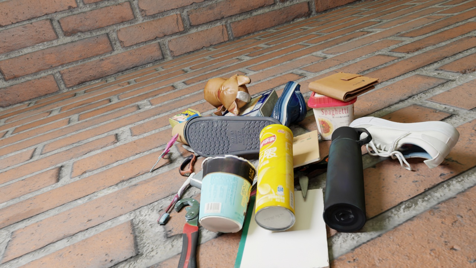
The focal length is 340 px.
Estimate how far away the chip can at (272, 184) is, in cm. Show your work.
Edges: (274, 123), (274, 231)
Physical size parallel to the image plane ≈ 20.5 cm
Size in pixels = 231 − 123 = 108 px
Distance = focal length × physical size / size in pixels = 340 × 20.5 / 108 = 64.5 cm
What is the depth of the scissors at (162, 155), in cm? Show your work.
Edges: (177, 133), (152, 171)
Physical size parallel to the image plane ≈ 13.0 cm
Size in pixels = √((177 − 152)² + (171 − 133)²) = 45 px
Distance = focal length × physical size / size in pixels = 340 × 13.0 / 45 = 98.2 cm
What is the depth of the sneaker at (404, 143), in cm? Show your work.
Edges: (349, 126), (459, 134)
Physical size parallel to the image plane ≈ 23.2 cm
Size in pixels = √((459 − 349)² + (134 − 126)²) = 110 px
Distance = focal length × physical size / size in pixels = 340 × 23.2 / 110 = 71.7 cm
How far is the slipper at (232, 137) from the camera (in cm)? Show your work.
Edges: (188, 121), (280, 123)
Physical size parallel to the image plane ≈ 24.2 cm
Size in pixels = √((280 − 188)² + (123 − 121)²) = 92 px
Distance = focal length × physical size / size in pixels = 340 × 24.2 / 92 = 89.4 cm
